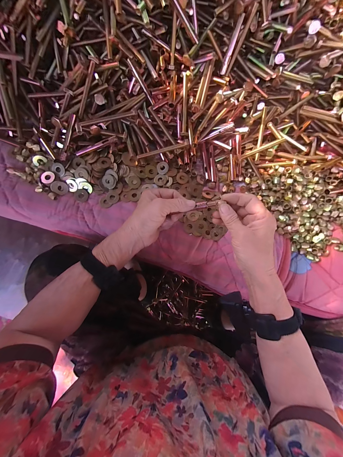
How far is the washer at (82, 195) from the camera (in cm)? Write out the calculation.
Edge pixels: (74, 195), (89, 195)
Physical size ≈ 2.8 cm
Size in the image = 89 - 74 = 15 px
Focal length ≈ 180 px
Depth = focal length · physical size / size in the image = 180 · 2.8 / 15 = 33.6 cm
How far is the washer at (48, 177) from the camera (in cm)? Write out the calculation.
Edge pixels: (40, 177), (55, 177)
Physical size ≈ 2.8 cm
Size in the image = 55 - 40 = 15 px
Depth = focal length · physical size / size in the image = 180 · 2.8 / 15 = 33.6 cm
